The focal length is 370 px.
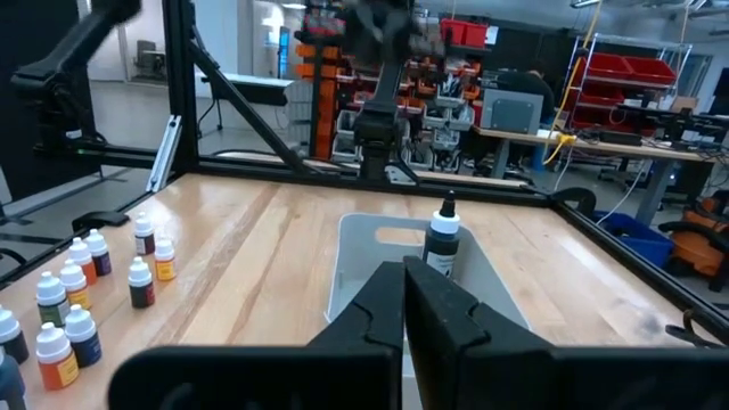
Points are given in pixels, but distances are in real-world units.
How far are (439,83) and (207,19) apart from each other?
3.492 metres

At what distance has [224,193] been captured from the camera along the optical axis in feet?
2.065

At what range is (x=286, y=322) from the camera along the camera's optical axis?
34.5 centimetres

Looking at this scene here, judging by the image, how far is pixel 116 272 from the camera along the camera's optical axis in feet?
1.272

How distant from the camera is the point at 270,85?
3483 millimetres

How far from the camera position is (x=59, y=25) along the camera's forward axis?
2.067m

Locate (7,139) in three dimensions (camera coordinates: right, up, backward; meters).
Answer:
(-2.027, 0.386, -2.075)

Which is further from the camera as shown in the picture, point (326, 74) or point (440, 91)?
point (326, 74)

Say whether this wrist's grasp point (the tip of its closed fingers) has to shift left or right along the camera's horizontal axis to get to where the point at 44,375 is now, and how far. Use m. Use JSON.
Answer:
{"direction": "left", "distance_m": 0.230}

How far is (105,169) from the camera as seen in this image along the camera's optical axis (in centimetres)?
295.6

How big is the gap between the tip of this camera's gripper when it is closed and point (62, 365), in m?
0.277

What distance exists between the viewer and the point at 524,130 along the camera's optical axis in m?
2.148

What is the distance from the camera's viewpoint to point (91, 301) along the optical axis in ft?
1.123

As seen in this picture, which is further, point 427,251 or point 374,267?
point 374,267

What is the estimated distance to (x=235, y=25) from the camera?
170.29 inches

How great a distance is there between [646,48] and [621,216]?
107.40 inches

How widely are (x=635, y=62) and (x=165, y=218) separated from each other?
4.475m

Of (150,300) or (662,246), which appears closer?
(150,300)

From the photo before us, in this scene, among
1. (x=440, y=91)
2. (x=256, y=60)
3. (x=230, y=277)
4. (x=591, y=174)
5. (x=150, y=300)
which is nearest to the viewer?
(x=150, y=300)

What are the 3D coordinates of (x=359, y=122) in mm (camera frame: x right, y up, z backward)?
(-13, 157, -681)

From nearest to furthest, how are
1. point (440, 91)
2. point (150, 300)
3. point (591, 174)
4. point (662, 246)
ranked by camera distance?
point (150, 300), point (440, 91), point (662, 246), point (591, 174)

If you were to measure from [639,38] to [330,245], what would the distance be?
17.164 feet

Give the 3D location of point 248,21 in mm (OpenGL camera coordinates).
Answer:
(-1386, 2198, -4331)

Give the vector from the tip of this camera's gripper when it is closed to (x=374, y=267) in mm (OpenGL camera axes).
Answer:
(-2, -47, -302)

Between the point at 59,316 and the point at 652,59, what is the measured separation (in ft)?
15.633

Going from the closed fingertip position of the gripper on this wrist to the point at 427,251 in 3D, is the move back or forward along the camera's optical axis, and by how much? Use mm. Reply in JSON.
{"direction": "forward", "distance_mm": 275}

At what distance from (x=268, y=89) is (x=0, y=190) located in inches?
81.91
